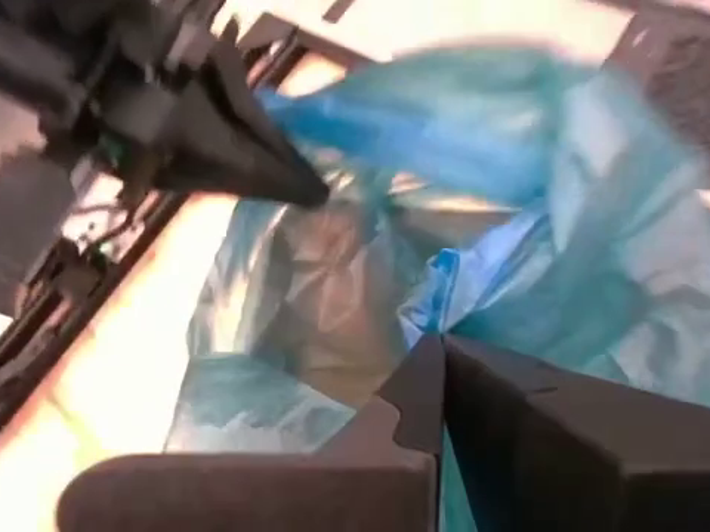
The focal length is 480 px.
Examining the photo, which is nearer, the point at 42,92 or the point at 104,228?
the point at 42,92

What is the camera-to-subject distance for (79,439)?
51.8 centimetres

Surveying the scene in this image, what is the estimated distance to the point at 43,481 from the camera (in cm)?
51.7

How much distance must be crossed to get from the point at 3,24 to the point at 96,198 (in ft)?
1.536

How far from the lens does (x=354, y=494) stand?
3.7 centimetres

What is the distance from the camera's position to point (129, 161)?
7.04 inches

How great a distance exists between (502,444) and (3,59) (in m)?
0.182

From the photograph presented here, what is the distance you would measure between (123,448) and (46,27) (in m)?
0.446

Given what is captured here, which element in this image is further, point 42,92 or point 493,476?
point 42,92

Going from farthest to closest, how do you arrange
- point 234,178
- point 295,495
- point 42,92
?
1. point 234,178
2. point 42,92
3. point 295,495

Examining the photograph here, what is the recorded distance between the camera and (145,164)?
7.02 inches

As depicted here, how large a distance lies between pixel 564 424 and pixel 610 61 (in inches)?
29.84

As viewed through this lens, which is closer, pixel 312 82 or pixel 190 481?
pixel 190 481

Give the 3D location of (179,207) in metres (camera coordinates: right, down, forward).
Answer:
(-0.203, -0.068, 0.576)

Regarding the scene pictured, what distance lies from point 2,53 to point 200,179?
0.072 m

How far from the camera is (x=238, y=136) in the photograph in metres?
0.198

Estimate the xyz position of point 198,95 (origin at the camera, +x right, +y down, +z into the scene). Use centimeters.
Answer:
(-5.8, -6.4, 18.3)

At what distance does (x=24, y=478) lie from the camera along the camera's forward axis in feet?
1.728

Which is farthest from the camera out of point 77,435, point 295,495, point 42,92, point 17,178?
point 77,435

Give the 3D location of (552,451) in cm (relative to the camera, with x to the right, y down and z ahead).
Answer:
(2.4, 2.2, 5.5)

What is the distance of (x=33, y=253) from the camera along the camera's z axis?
0.142 meters

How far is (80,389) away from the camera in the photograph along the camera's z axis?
0.539 meters

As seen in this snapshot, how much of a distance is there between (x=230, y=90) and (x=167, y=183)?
0.047 meters
